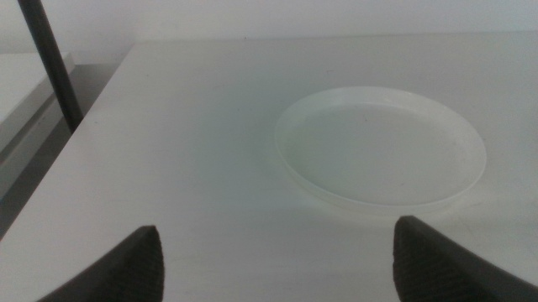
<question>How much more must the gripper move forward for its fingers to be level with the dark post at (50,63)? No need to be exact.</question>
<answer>Around 29 cm forward.</answer>
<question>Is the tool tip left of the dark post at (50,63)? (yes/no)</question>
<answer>no</answer>
